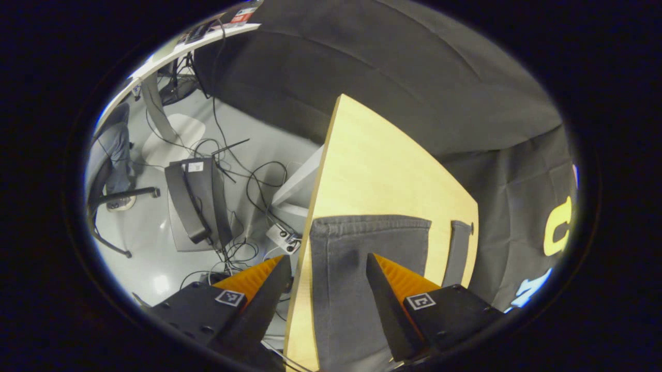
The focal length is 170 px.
The camera sees the power strip at (x=284, y=238) at a depth of 80.2cm.
The z-distance from the camera to point (x=359, y=73) is 57.2cm.
Measured point to point, point (x=359, y=73) and the power strip at (x=284, y=238) are 99.1cm apart.
Point (x=339, y=242) is at a depth of 16.2cm.
